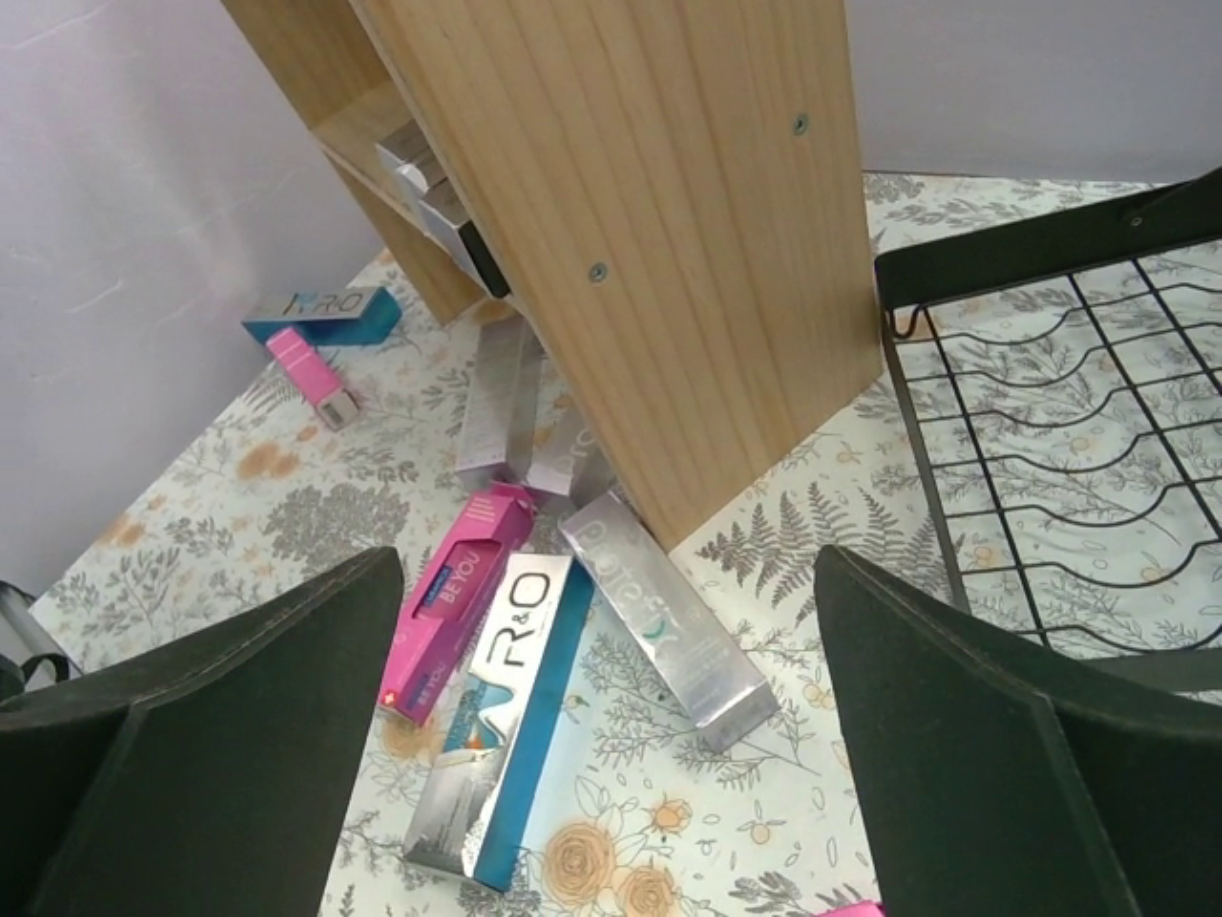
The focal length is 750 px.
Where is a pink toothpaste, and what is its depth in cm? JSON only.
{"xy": [316, 381], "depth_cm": 70.3}
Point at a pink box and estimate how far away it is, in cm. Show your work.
Pixel: (447, 602)
Edges: (389, 708), (512, 486)
Apparent size = √((512 − 389)² + (708 − 486)²) = 254 px
True size ≈ 17.1 cm
Depth = focal length × true size ÷ apparent size = 750 × 17.1 ÷ 254 = 50.5 cm
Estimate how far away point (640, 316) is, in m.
0.373
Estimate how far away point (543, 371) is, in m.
0.645
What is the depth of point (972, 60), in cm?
56.9
